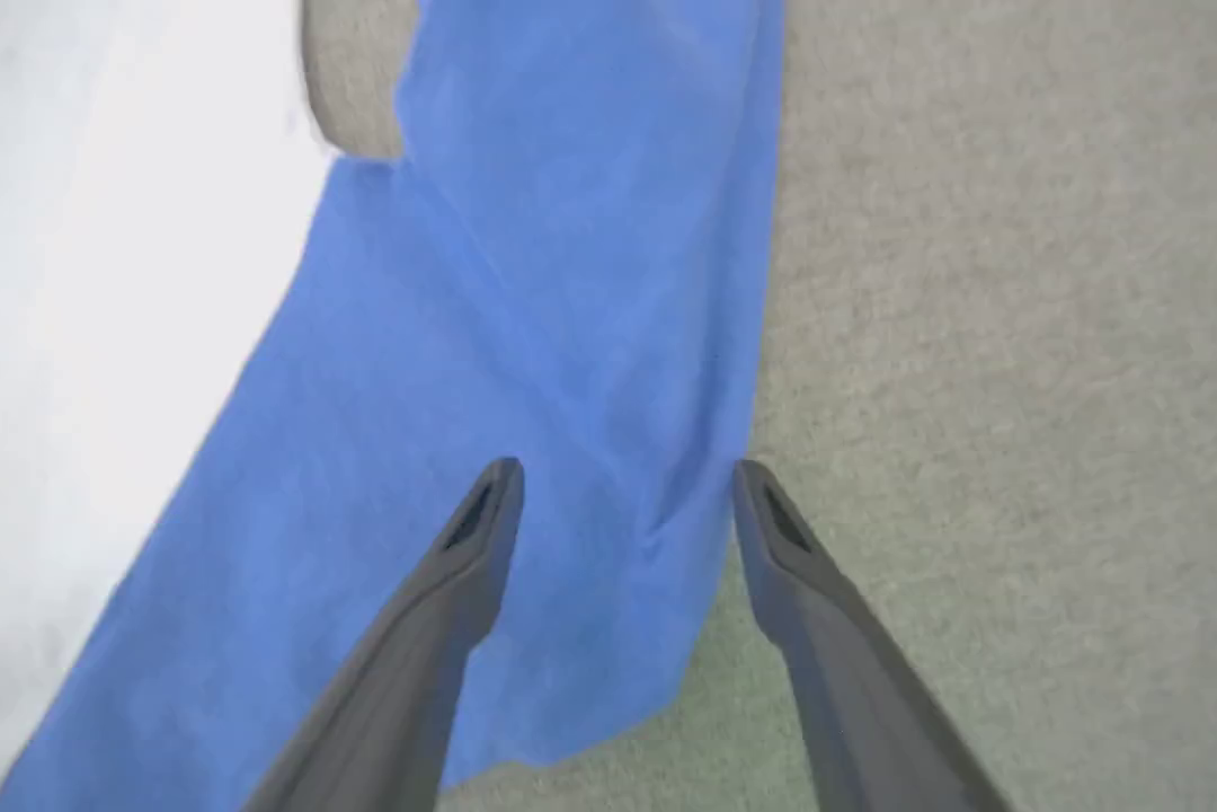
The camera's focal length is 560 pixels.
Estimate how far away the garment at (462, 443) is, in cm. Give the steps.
Physical size ≈ 11.4 cm
Edge pixels: (263, 337), (715, 579)
Size in the image = √((715 - 263)² + (579 - 337)²) = 513 px
Distance = focal length × physical size / size in the image = 560 × 11.4 / 513 = 12.4 cm
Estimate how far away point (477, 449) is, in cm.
11.9
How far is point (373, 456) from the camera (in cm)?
12.1
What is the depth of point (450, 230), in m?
0.127
